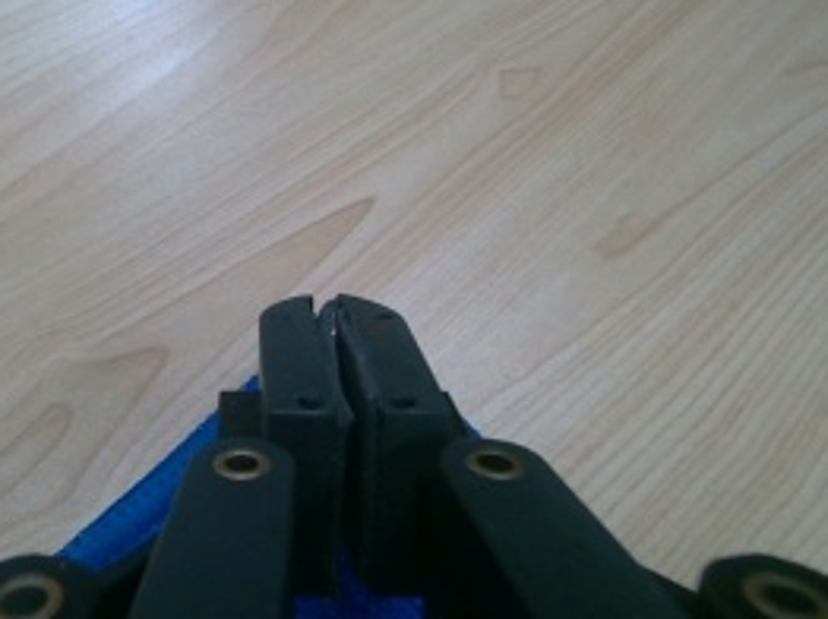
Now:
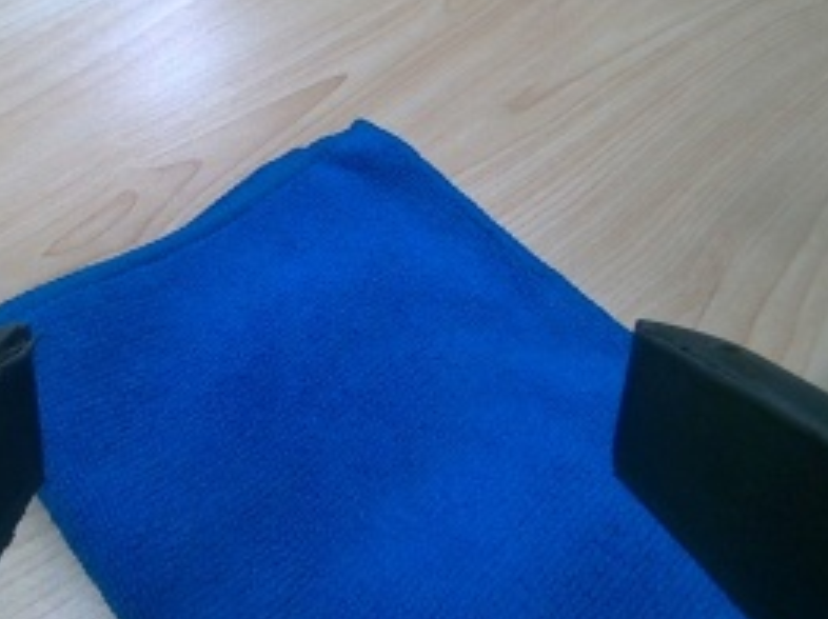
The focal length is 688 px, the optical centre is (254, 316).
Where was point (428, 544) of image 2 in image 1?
out of view
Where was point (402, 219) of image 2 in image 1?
hidden
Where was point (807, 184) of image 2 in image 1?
out of view
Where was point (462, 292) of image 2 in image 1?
hidden
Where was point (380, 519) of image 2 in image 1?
out of view
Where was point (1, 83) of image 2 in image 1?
out of view
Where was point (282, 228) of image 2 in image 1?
hidden
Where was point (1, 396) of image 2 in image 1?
on the gripper
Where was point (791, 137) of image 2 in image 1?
out of view
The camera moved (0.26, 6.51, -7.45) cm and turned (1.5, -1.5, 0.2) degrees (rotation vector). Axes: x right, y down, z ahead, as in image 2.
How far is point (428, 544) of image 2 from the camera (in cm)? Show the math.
In image 1: out of view, so can't triangulate
Depth: about 16.4 cm
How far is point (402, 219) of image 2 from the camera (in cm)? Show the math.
In image 1: hidden, so can't triangulate
Depth: about 21.5 cm
